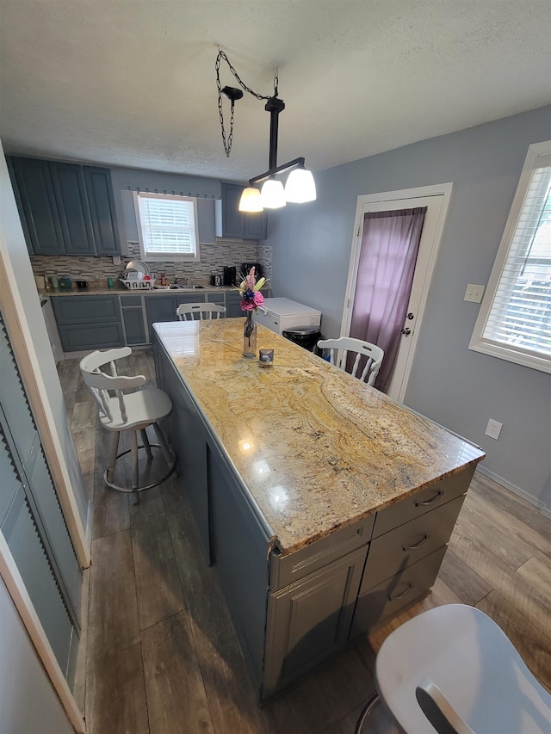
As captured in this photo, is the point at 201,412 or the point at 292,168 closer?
the point at 201,412

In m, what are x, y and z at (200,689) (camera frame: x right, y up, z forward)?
(-0.28, -1.20, 1.09)

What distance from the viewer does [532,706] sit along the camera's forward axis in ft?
2.30

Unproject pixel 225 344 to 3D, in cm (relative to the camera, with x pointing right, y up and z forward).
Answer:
(-35, 16, 203)

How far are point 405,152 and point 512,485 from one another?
8.98 ft

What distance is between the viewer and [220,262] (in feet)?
16.1

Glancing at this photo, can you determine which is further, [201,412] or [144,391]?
[144,391]

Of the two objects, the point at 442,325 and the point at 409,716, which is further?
the point at 442,325

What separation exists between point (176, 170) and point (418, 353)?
360 centimetres

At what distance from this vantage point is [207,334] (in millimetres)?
2232

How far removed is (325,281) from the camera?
11.8 feet

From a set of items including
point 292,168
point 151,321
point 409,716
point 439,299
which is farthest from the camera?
point 151,321

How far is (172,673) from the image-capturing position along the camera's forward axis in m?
1.12

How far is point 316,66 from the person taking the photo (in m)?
1.47

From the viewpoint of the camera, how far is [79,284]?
4016 mm

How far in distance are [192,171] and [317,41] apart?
2.89 metres

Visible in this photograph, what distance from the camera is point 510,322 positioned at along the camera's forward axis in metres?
1.99

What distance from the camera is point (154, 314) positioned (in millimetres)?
4223

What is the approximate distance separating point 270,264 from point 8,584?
463cm

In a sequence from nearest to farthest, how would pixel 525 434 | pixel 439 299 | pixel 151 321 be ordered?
pixel 525 434 → pixel 439 299 → pixel 151 321

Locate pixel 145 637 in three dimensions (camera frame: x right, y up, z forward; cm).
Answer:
(-54, -113, 122)

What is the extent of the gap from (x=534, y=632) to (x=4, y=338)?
2419 mm

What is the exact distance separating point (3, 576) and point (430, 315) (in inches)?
109
